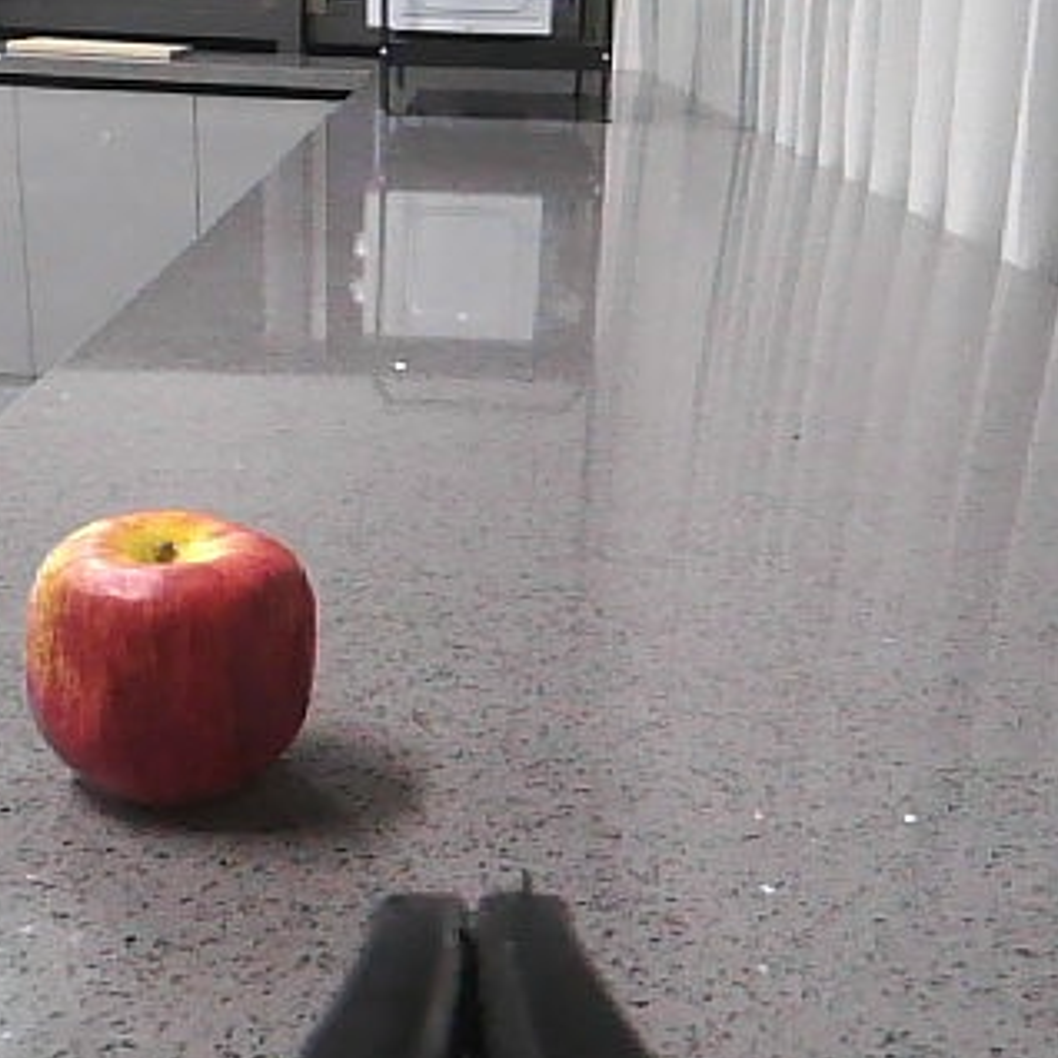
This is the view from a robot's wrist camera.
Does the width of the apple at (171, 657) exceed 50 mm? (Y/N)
Y

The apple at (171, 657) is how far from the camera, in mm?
385 mm

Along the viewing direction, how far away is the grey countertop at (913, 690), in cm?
49.9 cm

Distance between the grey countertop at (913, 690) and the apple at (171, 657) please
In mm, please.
234 mm

